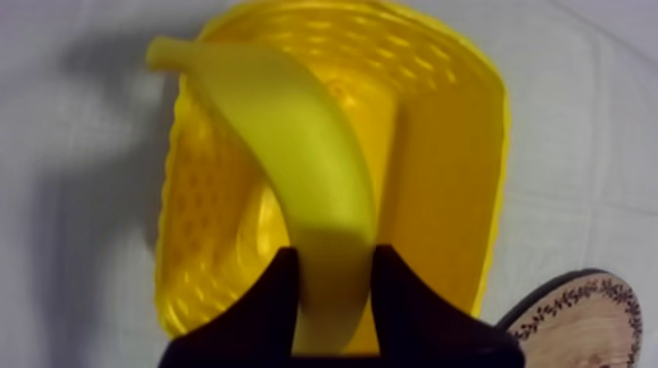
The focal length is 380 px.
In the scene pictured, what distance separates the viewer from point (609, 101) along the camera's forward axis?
0.352 metres

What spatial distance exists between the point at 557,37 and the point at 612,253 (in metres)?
0.263

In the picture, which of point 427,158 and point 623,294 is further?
point 623,294

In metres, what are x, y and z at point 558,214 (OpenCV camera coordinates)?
(0.243, 0.030, 0.347)

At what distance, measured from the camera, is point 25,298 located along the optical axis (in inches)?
10.71

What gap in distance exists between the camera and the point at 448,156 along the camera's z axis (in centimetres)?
25.6

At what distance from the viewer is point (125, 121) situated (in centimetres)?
28.7

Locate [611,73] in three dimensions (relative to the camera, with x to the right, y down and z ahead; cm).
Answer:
(34.6, -13.8, 35.2)

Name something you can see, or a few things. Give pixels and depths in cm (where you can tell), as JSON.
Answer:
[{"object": "cloth-covered tabletop", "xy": [587, 99], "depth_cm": 34.8}, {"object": "banana", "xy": [294, 138]}, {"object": "yellow basket", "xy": [451, 196], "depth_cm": 25.0}, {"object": "wooden board", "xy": [587, 314], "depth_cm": 35.0}]

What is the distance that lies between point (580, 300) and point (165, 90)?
47.1cm

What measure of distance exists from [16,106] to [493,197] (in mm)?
415

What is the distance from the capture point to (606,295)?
348 mm

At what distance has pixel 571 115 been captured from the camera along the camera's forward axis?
13.59 inches

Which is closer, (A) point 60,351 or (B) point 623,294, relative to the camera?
(A) point 60,351

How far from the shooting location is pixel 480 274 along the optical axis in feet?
0.693

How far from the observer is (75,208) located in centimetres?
27.9

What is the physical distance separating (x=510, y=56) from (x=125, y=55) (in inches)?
14.35

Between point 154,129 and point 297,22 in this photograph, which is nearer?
point 297,22
